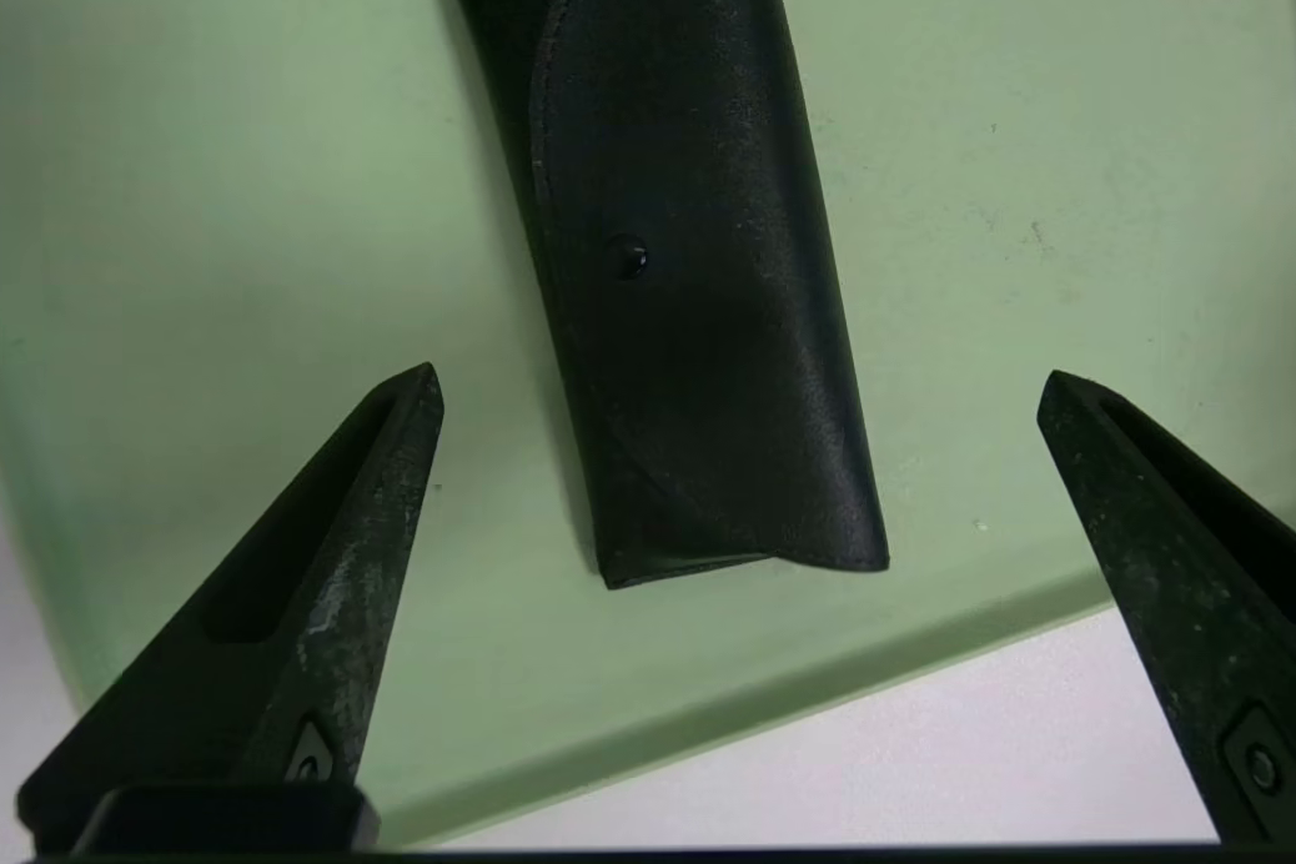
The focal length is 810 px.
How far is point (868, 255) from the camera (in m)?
0.224
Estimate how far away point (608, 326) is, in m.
0.182
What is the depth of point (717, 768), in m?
0.232
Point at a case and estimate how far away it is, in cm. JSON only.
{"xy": [694, 279], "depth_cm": 18.1}
